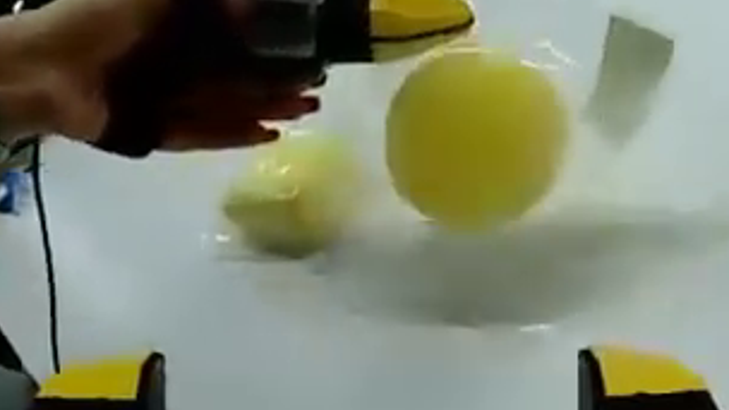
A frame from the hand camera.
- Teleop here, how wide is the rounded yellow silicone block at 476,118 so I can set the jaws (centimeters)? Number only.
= 7.9
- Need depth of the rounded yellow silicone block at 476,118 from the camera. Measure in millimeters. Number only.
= 207
